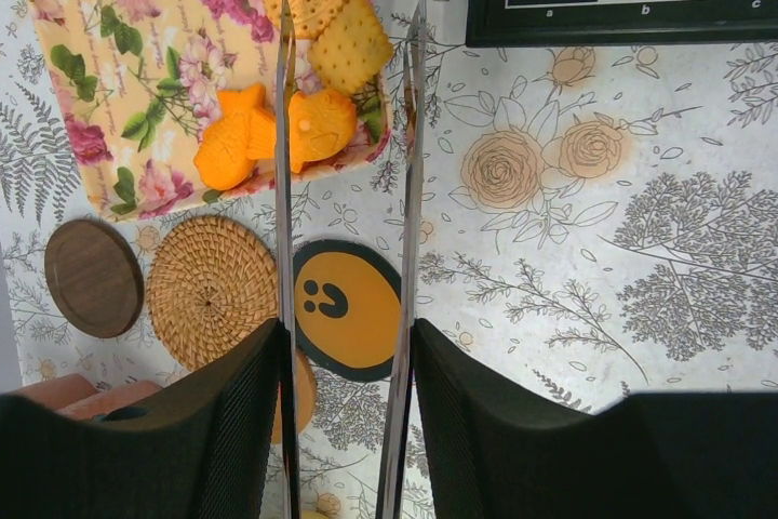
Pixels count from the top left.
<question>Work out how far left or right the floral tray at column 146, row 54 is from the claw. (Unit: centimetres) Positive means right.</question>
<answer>-12.5</answer>
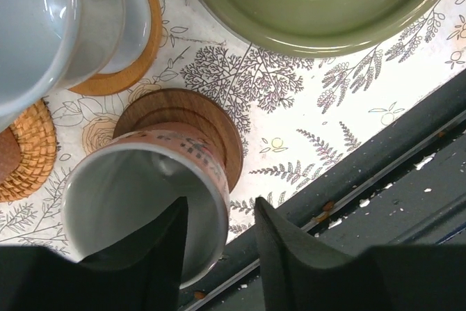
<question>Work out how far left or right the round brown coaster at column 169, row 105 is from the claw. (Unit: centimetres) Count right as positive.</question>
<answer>-3.5</answer>
